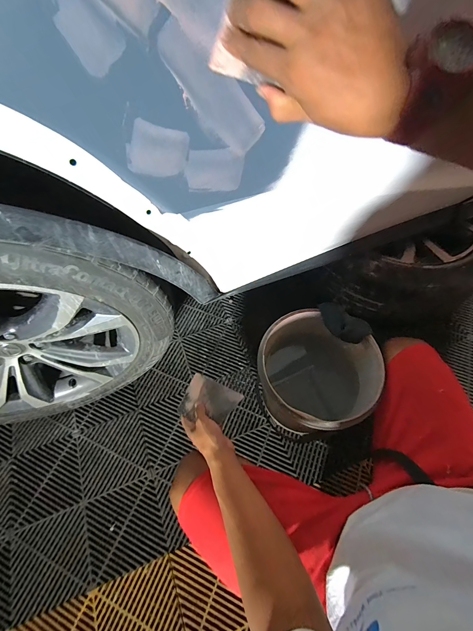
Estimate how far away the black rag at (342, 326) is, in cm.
72.8
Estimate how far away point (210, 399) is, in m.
0.62
